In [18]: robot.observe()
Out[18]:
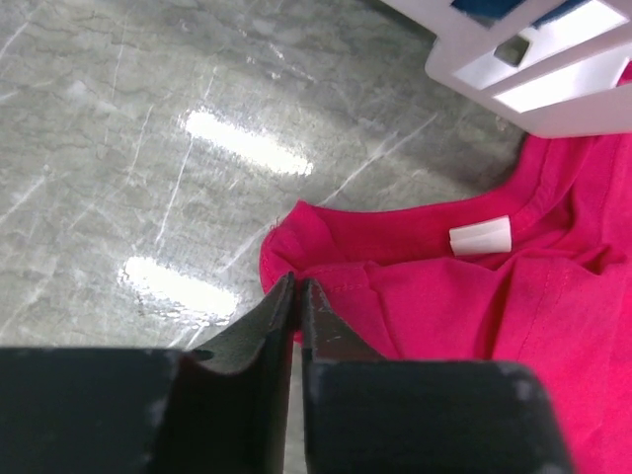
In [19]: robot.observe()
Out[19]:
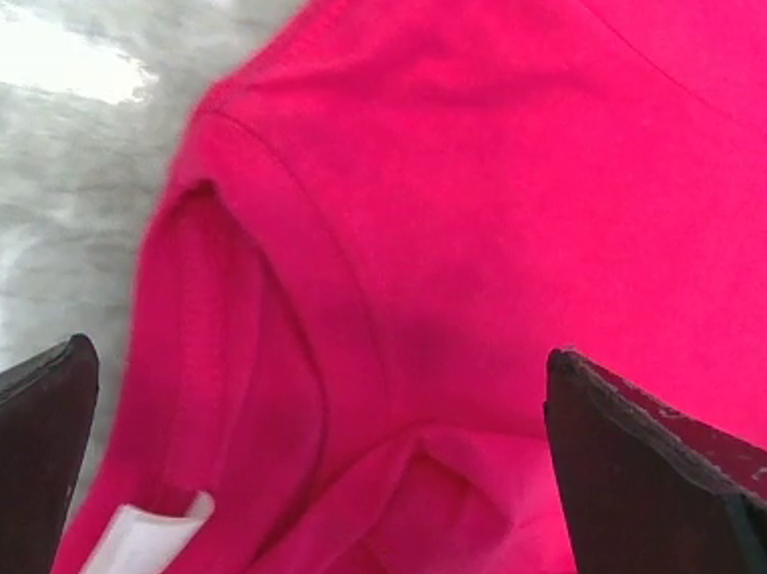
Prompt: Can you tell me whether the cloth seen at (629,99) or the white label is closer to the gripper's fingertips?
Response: the white label

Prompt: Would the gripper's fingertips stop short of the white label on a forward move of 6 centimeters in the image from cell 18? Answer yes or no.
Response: no

